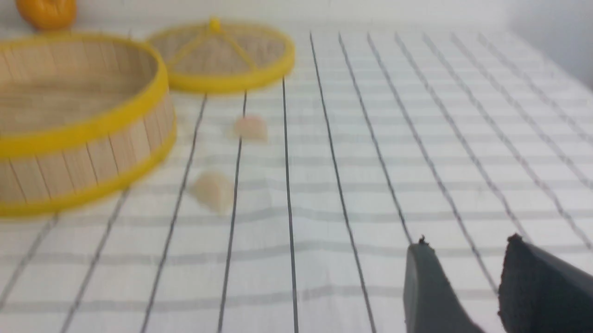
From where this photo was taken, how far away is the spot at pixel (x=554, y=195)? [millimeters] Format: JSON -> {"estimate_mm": 382}
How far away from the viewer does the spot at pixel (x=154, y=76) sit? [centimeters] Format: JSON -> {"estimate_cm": 44.8}
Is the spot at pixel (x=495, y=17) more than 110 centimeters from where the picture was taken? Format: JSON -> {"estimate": false}
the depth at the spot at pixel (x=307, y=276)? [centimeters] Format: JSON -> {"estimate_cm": 30.4}
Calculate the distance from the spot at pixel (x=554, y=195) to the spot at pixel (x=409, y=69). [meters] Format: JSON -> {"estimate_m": 0.301}
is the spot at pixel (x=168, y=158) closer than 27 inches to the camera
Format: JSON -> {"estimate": true}
